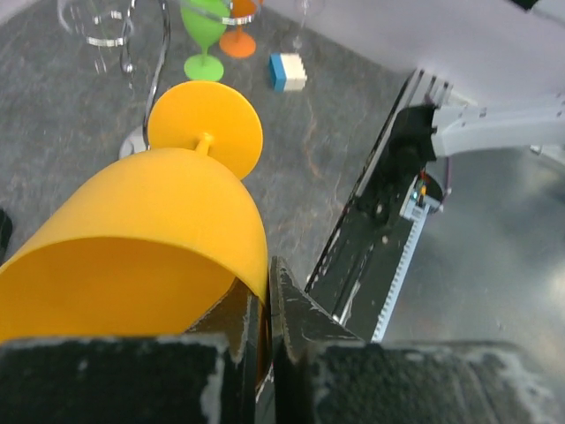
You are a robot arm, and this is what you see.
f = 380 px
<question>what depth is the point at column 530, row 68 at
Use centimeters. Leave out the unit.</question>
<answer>74.8</answer>
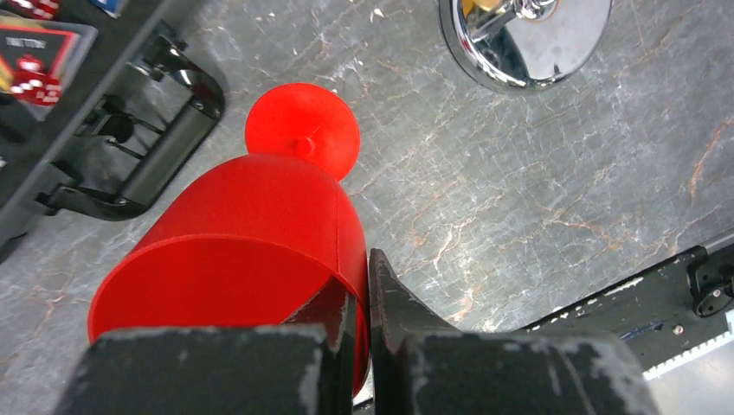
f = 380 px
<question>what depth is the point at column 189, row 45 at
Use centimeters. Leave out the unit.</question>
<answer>28.7</answer>
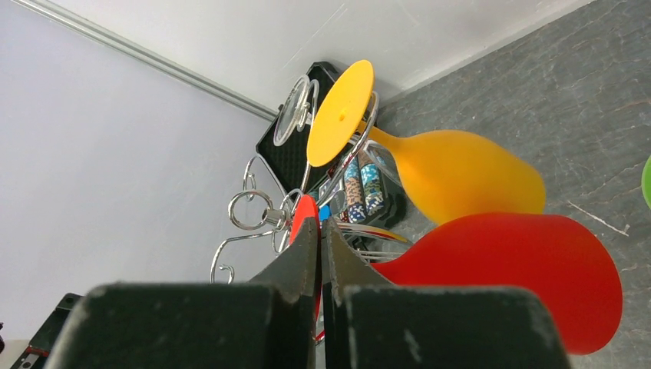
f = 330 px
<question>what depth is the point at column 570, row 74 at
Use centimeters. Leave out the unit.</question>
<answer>44.4</answer>
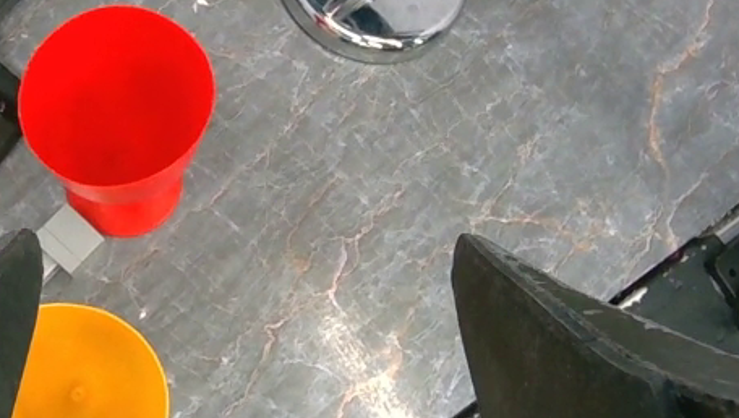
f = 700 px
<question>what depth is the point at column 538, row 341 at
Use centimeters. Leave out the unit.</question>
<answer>11.1</answer>
